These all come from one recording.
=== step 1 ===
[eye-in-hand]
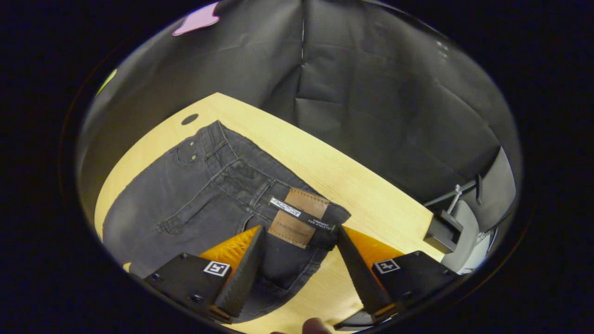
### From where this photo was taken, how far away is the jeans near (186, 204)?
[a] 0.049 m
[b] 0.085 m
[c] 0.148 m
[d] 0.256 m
[c] 0.148 m

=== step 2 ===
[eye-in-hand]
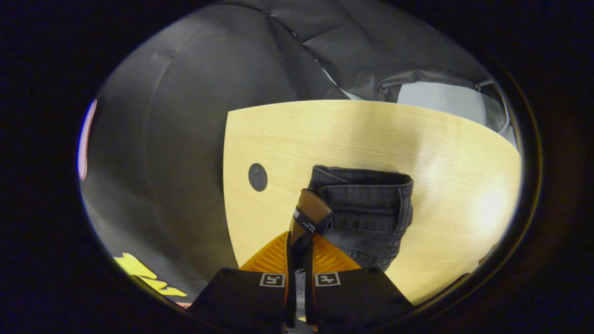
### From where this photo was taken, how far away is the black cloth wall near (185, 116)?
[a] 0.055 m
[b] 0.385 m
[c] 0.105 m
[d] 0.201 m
[d] 0.201 m

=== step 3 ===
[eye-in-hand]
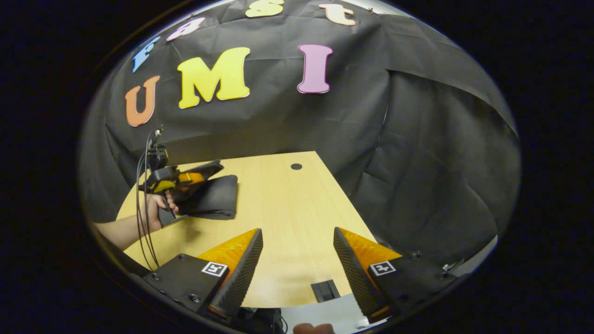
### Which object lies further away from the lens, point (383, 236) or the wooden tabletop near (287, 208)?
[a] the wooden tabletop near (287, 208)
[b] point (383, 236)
[b] point (383, 236)

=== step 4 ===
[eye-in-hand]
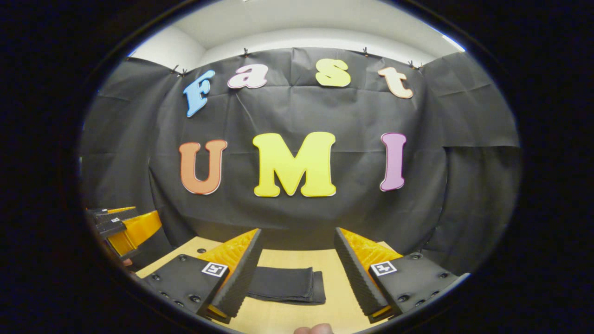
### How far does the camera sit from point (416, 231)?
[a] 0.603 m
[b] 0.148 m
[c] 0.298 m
[a] 0.603 m

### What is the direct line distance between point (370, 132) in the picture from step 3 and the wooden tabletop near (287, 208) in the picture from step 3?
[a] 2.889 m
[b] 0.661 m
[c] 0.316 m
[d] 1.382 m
[b] 0.661 m

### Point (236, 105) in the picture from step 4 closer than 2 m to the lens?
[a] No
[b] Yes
[b] Yes

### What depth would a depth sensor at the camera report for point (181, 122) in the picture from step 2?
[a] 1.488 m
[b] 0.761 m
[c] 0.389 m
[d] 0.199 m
[d] 0.199 m

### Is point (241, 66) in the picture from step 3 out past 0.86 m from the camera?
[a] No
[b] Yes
[a] No

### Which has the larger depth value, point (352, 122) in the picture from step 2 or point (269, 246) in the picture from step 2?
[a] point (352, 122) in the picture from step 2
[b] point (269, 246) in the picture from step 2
[a] point (352, 122) in the picture from step 2

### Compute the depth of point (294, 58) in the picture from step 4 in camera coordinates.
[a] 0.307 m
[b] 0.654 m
[b] 0.654 m

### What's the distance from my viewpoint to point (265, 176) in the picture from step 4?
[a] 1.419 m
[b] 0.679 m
[b] 0.679 m

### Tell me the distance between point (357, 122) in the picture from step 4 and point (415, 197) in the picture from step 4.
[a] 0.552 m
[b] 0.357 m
[a] 0.552 m

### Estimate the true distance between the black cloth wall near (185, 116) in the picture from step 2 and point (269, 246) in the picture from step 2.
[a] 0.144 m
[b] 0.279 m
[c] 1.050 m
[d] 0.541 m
[b] 0.279 m

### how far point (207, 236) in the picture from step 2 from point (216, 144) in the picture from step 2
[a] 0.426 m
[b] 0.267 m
[b] 0.267 m

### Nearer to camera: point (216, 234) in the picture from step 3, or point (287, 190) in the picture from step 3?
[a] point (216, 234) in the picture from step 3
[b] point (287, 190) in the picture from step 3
[a] point (216, 234) in the picture from step 3

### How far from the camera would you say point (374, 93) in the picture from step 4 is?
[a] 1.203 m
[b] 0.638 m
[b] 0.638 m

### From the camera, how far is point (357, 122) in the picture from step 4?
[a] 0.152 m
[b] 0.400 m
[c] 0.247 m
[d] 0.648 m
[d] 0.648 m

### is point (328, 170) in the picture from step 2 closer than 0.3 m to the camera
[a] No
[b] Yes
[b] Yes

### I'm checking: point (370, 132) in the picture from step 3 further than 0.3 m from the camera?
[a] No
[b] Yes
[b] Yes

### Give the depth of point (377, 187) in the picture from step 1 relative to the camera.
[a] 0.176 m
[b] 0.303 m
[a] 0.176 m

